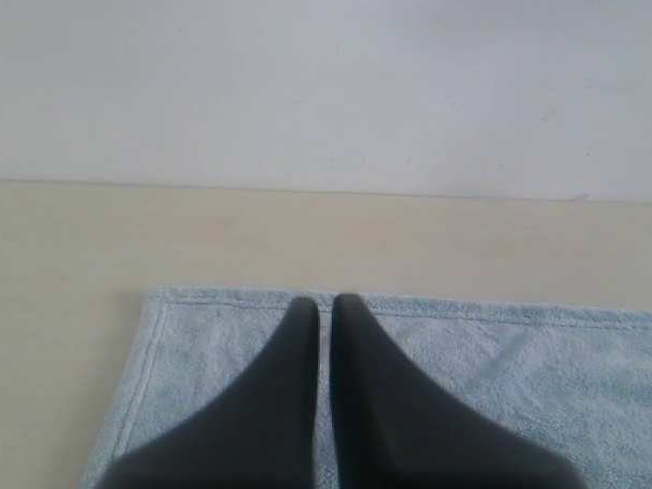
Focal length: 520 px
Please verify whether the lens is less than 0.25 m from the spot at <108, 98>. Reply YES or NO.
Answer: NO
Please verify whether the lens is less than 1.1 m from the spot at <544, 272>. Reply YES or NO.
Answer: YES
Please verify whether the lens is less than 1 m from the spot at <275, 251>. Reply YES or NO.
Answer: YES
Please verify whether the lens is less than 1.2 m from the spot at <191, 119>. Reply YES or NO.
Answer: YES
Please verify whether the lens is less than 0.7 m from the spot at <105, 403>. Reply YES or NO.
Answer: YES
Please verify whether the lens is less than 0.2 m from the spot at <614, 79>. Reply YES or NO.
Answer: NO
